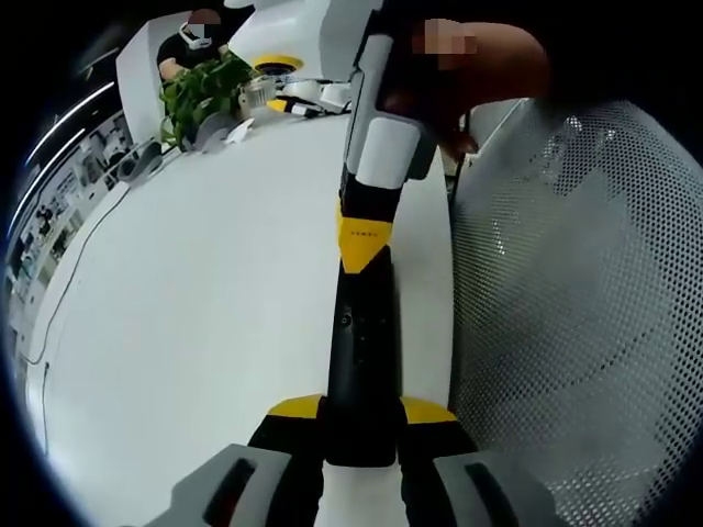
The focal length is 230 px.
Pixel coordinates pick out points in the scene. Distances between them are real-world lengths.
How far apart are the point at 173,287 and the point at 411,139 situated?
221mm

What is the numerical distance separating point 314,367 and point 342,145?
13.03 inches

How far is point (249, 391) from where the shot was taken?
0.387ft

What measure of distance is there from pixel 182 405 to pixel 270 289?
0.367 feet

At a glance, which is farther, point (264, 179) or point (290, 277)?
point (264, 179)

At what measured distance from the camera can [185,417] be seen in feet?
0.33

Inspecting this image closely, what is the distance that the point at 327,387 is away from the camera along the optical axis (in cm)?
12.2

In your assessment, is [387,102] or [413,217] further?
[413,217]

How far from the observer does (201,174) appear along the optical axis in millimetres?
305

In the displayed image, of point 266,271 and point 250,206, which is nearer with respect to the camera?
point 266,271

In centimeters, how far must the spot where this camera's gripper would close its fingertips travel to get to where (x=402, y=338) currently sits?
3.7

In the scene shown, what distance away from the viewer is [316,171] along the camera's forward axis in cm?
26.7

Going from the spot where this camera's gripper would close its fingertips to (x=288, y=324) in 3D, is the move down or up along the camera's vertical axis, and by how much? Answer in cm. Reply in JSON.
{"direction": "up", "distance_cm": 2.2}

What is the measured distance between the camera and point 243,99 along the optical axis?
40.3cm

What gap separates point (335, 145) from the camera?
32.5cm

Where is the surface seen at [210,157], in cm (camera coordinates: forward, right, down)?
(35.3, -31.4, -25.3)

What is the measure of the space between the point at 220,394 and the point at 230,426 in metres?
0.02

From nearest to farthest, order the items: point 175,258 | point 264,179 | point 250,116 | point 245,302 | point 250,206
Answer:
1. point 245,302
2. point 175,258
3. point 250,206
4. point 264,179
5. point 250,116

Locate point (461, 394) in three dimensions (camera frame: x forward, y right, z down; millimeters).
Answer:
(126, 63, 73)

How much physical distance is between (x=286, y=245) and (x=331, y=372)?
0.11 metres

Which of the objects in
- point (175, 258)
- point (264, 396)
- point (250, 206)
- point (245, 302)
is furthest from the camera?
point (250, 206)

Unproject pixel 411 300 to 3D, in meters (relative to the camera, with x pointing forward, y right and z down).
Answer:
(0.160, 0.034, 0.014)

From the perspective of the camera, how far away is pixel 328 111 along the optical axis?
1.485ft

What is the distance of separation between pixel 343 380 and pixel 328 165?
0.873ft

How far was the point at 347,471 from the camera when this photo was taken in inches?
3.73

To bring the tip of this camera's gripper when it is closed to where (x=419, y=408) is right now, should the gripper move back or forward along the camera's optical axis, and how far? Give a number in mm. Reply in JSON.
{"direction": "back", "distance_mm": 36}

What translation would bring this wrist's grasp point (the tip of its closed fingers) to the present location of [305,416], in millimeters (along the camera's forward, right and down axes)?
(-42, -21, 6)
